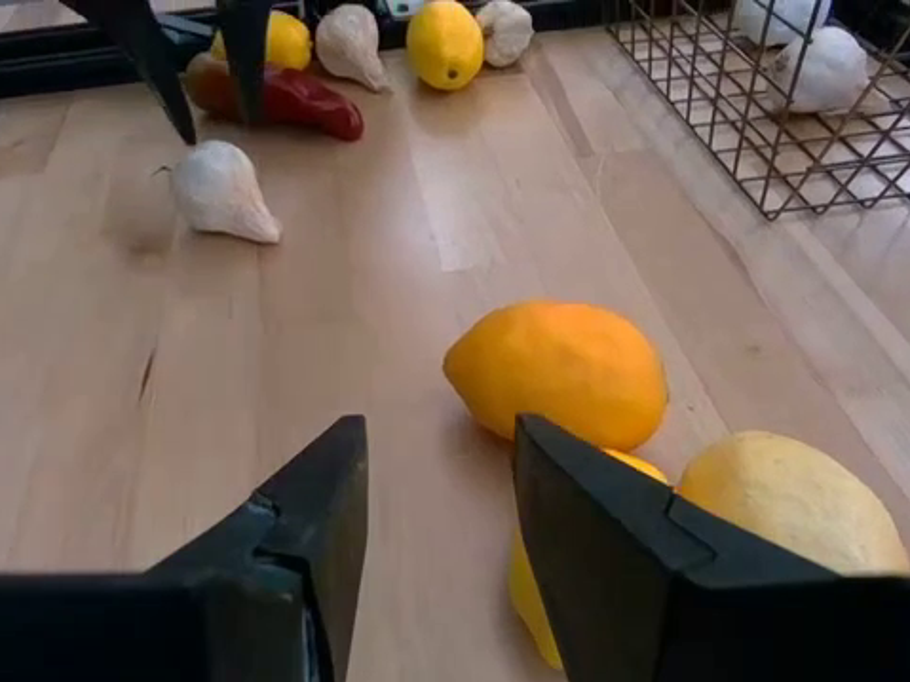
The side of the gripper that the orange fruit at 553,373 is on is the right.
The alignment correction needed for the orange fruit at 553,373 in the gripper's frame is 4.9 centimeters right and 2.8 centimeters down.
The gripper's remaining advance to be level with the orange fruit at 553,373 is 9.7 centimeters.
